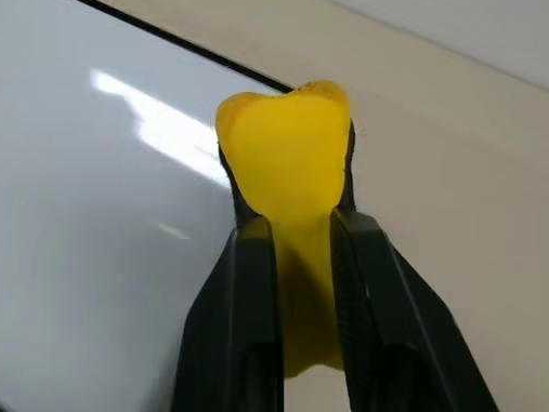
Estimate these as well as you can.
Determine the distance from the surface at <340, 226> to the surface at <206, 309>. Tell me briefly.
Somewhere around 3.5 cm.
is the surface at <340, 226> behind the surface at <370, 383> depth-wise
Yes
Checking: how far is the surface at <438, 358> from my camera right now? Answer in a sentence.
It's 6.3 cm away.
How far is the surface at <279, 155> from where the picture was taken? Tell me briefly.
Roughly 10.1 cm.
